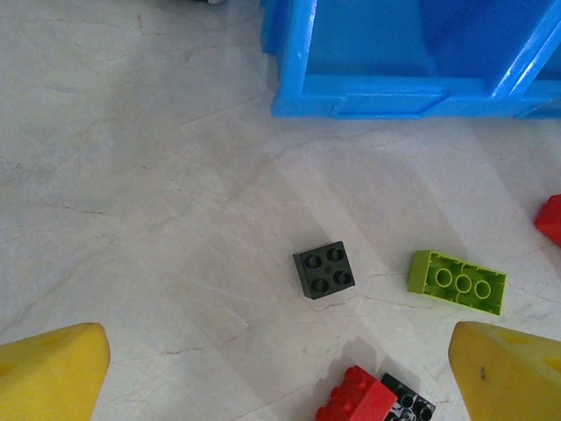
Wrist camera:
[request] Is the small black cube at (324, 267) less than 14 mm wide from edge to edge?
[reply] no
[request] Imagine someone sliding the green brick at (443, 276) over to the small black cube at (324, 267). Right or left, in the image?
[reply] left
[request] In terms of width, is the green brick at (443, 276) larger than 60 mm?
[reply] no
